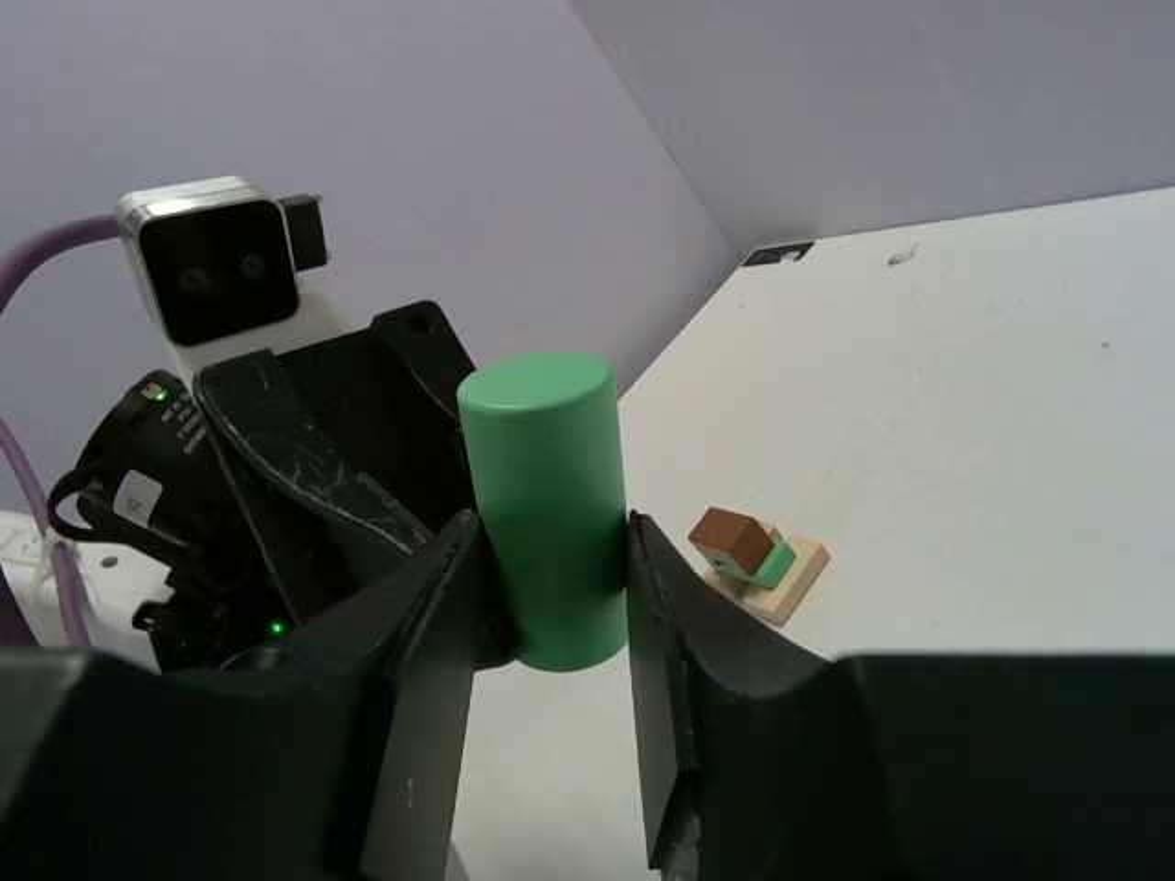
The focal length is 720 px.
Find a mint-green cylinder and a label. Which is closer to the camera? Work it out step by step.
Mint-green cylinder: pixel (540, 421), depth ≈ 12.4 cm
Label: pixel (136, 496), depth ≈ 26.5 cm
Comparison: 12.4 < 26.5
Closer: mint-green cylinder
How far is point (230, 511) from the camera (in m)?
0.273
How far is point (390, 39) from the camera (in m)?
0.746
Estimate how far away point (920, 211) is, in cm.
71.0
